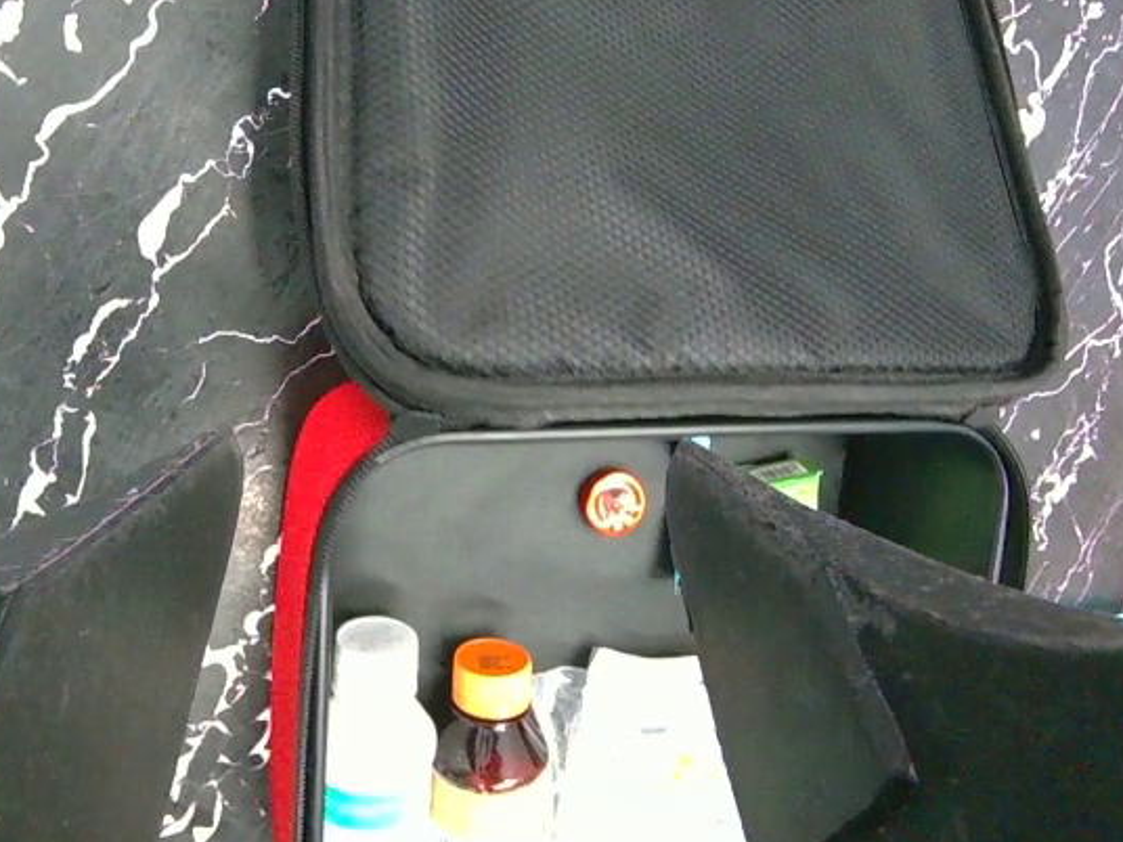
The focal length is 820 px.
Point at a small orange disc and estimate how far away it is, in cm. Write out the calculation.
Pixel: (610, 495)
Endpoints: (613, 470), (613, 537)
Size in the image = 537 − 470 = 67 px
Actual size ≈ 2.6 cm
Depth = focal length × actual size ÷ size in the image = 820 × 2.6 ÷ 67 = 31.8 cm
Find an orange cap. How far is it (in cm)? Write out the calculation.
Pixel: (495, 669)
Endpoints: (493, 639), (493, 719)
Size in the image = 719 − 639 = 80 px
Actual size ≈ 2.8 cm
Depth = focal length × actual size ÷ size in the image = 820 × 2.8 ÷ 80 = 28.7 cm
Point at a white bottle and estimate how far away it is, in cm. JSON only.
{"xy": [382, 732], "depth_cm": 27.9}
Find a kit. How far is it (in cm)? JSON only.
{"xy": [663, 160], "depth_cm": 24.4}
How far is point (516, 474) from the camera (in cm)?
31.7
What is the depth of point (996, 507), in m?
0.285
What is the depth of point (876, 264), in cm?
25.5
